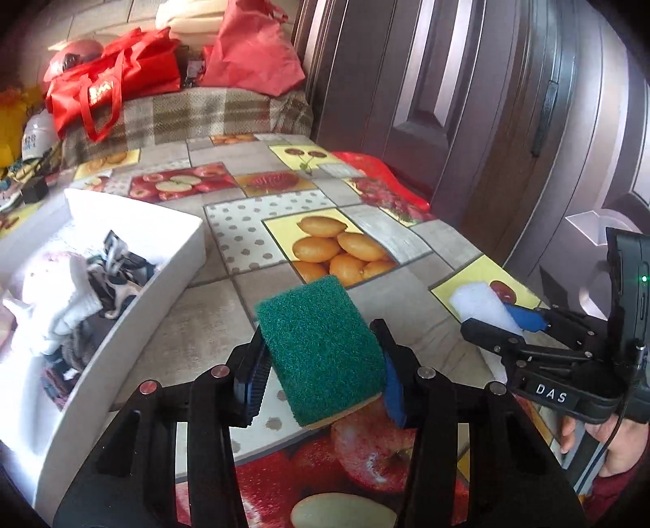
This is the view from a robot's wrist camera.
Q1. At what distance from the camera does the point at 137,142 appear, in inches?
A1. 18.2 inches

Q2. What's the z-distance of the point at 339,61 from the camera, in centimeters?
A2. 54.9 centimeters

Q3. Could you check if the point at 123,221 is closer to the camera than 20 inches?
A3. Yes

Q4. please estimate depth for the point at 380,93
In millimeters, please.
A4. 653 millimeters

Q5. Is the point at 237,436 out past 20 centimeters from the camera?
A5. No

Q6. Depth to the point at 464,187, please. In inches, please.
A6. 19.8 inches

